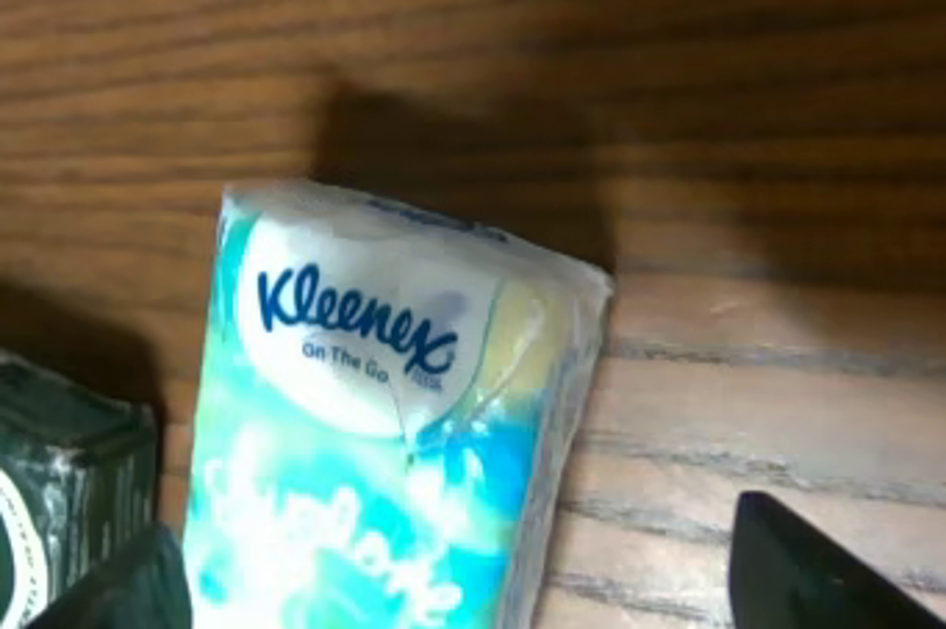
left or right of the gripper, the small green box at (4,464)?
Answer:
left
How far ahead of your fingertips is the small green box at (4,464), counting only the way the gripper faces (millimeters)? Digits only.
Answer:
57
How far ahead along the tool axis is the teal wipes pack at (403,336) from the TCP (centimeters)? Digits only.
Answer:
2.8
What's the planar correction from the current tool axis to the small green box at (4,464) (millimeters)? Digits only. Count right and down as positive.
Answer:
-77, 27
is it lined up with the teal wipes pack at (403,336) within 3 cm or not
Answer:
Yes
